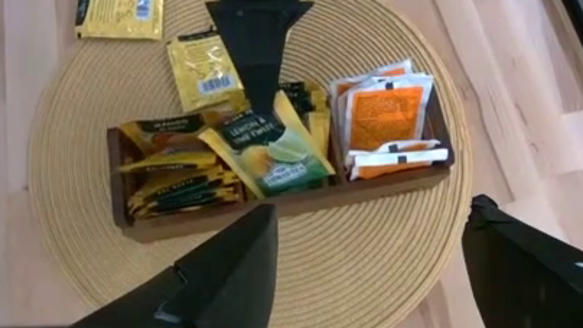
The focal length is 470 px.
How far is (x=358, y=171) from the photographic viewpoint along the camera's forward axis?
330 mm

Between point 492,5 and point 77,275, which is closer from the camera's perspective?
point 77,275

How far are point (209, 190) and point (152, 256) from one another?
0.097 m

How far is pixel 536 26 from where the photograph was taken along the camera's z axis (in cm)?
44.7

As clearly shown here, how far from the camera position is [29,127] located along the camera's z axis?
1.344 feet

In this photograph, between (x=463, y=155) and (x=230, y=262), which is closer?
(x=230, y=262)

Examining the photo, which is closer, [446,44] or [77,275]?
[77,275]

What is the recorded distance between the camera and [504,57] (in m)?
0.436

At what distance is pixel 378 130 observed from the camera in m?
0.353

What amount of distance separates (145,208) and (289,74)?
179 millimetres

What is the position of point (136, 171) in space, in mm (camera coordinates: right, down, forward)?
(-102, 4, 322)

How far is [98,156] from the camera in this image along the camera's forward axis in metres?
0.401

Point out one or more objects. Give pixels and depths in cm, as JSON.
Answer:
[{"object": "round mat", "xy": [352, 270], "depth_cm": 37.4}]

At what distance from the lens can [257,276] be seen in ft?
0.288

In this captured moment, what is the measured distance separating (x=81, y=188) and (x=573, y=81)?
0.452 meters

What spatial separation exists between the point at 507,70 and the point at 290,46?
208 mm

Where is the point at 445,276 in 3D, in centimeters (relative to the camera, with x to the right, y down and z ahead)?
(12.4, 9.1, 37.3)

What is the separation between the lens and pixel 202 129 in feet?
1.099
